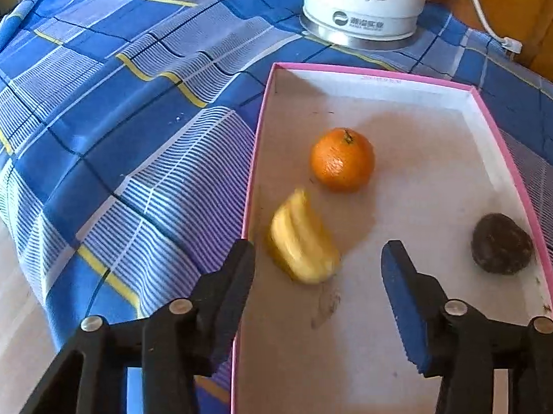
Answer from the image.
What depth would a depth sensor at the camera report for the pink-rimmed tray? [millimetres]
203
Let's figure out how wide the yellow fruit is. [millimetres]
33
